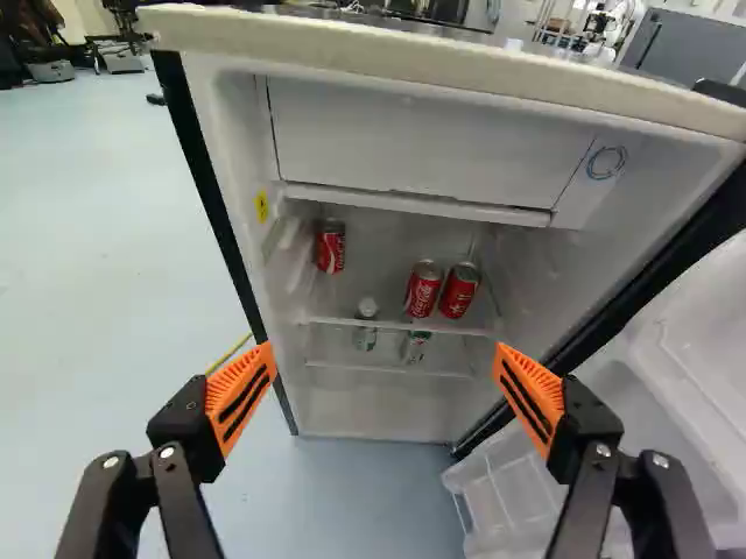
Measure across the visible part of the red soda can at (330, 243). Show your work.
True size ≈ 11.1 cm
Edges: (328, 273), (332, 218)
Size in the image = √((332 - 328)² + (273 - 218)²) = 55 px
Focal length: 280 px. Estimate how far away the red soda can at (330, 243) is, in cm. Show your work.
Distance = focal length × true size / size in the image = 280 × 11.1 / 55 = 56.5 cm
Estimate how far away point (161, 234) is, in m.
1.227
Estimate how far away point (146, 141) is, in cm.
188.5
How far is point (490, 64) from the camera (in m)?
0.178
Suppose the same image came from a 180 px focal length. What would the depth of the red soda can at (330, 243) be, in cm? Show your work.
Distance = focal length × true size / size in the image = 180 × 11.1 / 55 = 36.3 cm
